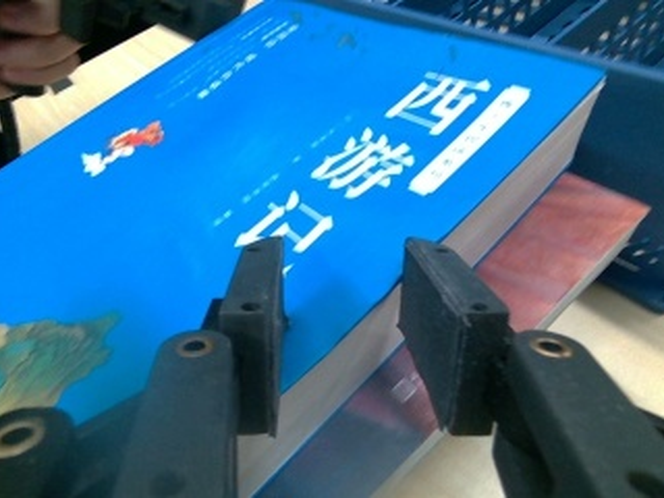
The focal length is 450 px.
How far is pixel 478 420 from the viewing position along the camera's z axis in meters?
0.077

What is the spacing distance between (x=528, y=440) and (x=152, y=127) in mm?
168

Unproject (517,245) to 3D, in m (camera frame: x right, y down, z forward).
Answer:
(0.059, -0.001, 0.148)

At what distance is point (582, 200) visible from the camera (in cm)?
15.3

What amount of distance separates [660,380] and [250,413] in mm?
186

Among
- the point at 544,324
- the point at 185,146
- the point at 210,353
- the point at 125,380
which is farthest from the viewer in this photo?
the point at 185,146

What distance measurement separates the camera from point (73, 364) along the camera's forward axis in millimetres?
102

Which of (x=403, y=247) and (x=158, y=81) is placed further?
(x=158, y=81)

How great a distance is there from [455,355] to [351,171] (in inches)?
2.97

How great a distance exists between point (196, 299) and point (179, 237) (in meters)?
0.029

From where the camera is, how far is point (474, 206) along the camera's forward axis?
11.0 cm

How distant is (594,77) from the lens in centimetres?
13.9

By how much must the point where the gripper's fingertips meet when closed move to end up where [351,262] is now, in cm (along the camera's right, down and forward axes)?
(0.3, -0.3, -0.7)

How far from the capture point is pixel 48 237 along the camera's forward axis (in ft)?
0.487

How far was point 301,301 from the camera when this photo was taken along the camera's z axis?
10.0cm

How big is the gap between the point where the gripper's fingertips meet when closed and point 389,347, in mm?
23

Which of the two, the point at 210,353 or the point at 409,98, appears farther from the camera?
the point at 409,98

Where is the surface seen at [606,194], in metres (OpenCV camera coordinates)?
(0.090, -0.018, 0.153)

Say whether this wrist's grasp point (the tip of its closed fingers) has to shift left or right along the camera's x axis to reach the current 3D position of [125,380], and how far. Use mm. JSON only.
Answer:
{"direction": "left", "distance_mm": 47}

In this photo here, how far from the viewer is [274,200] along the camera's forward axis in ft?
0.436

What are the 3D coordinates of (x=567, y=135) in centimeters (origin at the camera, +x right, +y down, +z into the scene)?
(7.1, -3.4, 14.0)

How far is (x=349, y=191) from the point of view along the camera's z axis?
0.420ft

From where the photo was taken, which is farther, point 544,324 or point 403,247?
point 544,324

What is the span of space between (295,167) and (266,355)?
0.086 metres

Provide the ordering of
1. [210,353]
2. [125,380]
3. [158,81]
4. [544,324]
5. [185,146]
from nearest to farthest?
[210,353], [125,380], [544,324], [185,146], [158,81]

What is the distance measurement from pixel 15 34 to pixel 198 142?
14.1cm

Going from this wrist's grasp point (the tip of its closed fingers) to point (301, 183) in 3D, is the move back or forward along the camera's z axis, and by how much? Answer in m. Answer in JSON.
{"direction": "forward", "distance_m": 0.024}
